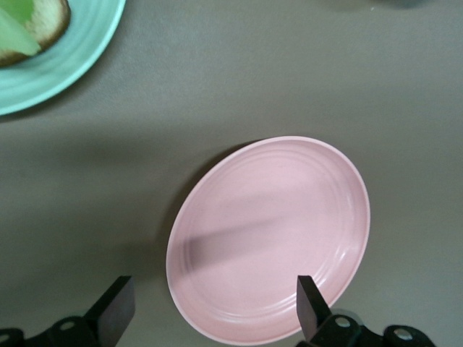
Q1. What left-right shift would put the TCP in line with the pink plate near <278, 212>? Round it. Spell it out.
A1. five centimetres right

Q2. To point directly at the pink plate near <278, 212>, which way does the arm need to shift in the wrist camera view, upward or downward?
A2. up

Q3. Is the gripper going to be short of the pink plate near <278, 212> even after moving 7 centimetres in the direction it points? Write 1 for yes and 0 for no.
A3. 1

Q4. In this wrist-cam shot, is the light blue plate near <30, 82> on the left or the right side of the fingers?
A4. left

